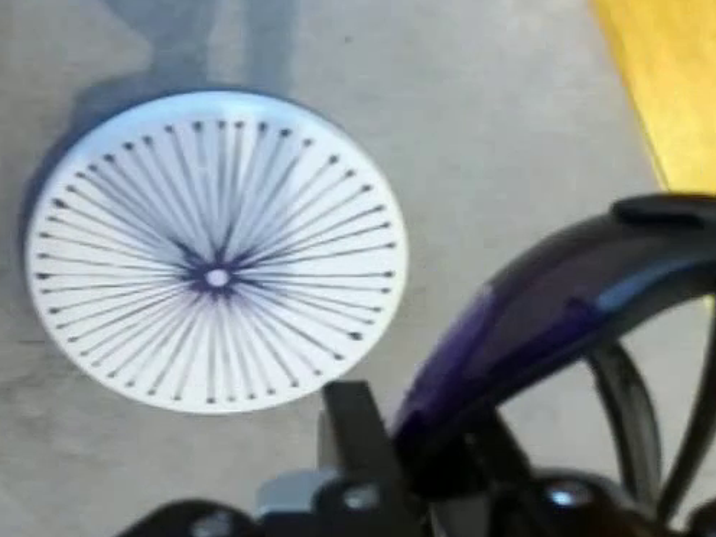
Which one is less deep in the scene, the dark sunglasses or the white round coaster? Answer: the dark sunglasses
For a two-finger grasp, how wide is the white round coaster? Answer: 10.3 cm
